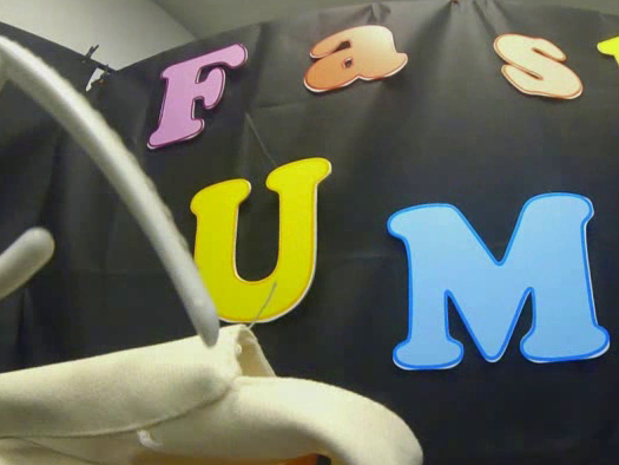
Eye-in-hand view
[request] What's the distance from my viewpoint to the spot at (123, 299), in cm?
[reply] roughly 69.0 centimetres
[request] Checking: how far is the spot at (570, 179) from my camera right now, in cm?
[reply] roughly 52.7 centimetres
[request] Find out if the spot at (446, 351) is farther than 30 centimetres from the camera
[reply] yes
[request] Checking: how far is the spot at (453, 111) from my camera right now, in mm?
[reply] roughly 650 millimetres
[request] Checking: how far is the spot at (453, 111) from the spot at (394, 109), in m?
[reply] roughly 0.114 metres
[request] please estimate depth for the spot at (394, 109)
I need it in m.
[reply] roughly 0.693 metres
